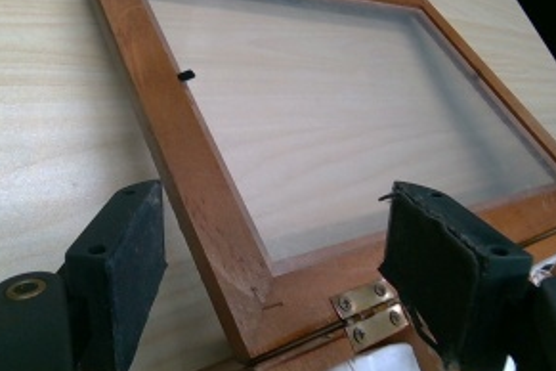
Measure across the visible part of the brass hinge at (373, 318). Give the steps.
Physical size ≈ 1.6 cm
Edge pixels: (359, 287), (382, 339)
Size in the image = √((382 − 359)² + (339 − 287)²) = 57 px
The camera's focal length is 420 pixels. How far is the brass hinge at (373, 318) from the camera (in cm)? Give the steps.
Depth = focal length × physical size / size in the image = 420 × 1.6 / 57 = 11.8 cm
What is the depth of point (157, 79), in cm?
14.4
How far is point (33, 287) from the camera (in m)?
0.065
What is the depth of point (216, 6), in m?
0.223
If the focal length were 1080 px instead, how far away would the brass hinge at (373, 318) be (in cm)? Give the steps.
Depth = focal length × physical size / size in the image = 1080 × 1.6 / 57 = 30.3 cm
